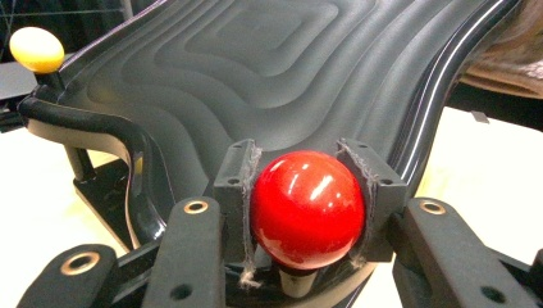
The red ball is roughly 33 mm across.
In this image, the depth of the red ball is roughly 72 mm.
